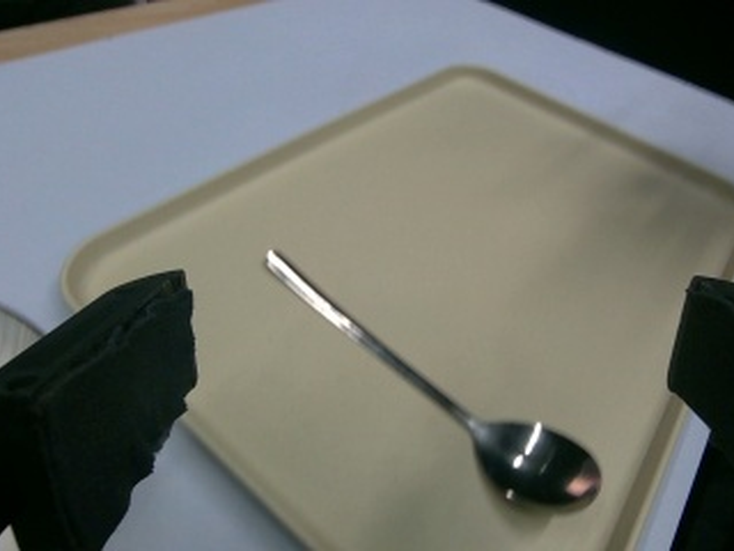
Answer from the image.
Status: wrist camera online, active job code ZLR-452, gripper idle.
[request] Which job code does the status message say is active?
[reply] The active job code is ZLR-452.
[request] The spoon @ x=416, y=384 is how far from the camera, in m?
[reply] Approximately 0.224 metres.
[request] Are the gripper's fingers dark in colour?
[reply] Yes, they're black
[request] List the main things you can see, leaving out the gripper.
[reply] A spoon, a tray and a table
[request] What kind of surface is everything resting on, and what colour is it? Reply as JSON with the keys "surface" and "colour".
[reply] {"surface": "table", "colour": "white"}
